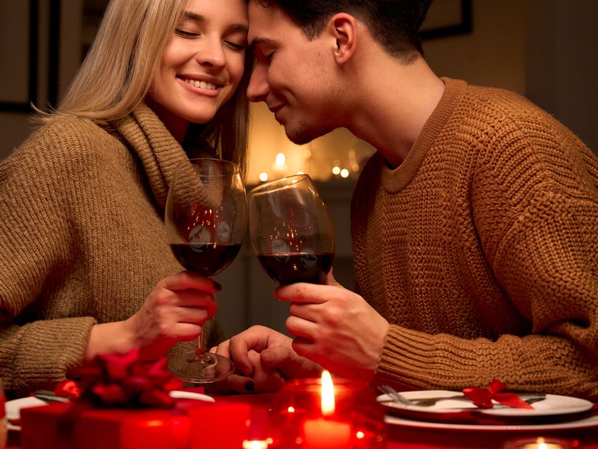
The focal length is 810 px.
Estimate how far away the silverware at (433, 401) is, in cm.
97.7
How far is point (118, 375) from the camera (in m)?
0.687
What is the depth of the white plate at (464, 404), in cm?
93.6
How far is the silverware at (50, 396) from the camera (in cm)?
95.7
